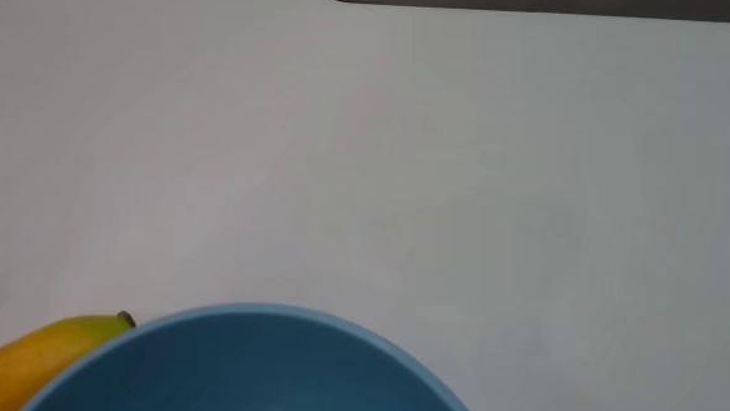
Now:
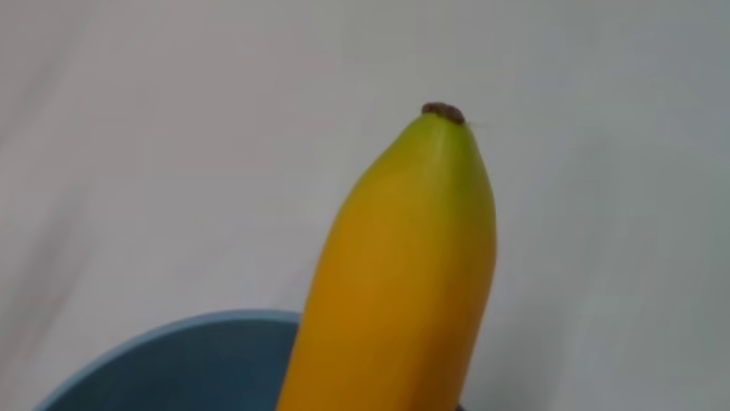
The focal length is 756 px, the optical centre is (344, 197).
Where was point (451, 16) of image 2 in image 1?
[431, 202]
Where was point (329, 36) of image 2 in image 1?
[331, 212]
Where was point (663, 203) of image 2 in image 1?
[597, 363]
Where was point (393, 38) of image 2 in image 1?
[383, 216]
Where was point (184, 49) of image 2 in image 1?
[209, 217]
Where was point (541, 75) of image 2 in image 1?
[502, 253]
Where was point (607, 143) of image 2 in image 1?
[553, 311]
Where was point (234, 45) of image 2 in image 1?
[251, 216]
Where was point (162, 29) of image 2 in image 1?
[192, 200]
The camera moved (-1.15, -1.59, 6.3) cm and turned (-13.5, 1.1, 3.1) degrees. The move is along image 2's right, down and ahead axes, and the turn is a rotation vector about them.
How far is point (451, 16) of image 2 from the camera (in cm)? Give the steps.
Same point in image 1: (431, 202)
Lens distortion: small
With the camera's turn undone = (431, 202) rotated by (13.5, -1.1, -3.1) degrees = (414, 17)
Disparity in x = 414 - 451 = -37 px
Pixels from centre = 414 - 344 = 70 px
Depth = (focal length · move right - pixels from centre · move ahead) / disparity = (756 · (-1.15) - 70 · 6.3) / (-37) = (-869.4 - 441) / (-37) = -1310.4 / (-37) = 35.4 cm
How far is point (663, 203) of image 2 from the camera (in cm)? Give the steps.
Same point in image 1: (597, 363)
Lens distortion: small
With the camera's turn undone = (597, 363) rotated by (13.5, -1.1, -3.1) degrees = (579, 169)
Disparity in x = 579 - 663 = -84 px
Pixels from centre = 579 - 344 = 235 px
Depth = (focal length · move right - pixels from centre · move ahead) / disparity = (756 · (-1.15) - 235 · 6.3) / (-84) = (-869.4 - 1480.5) / (-84) = -2349.9 / (-84) = 28.0 cm
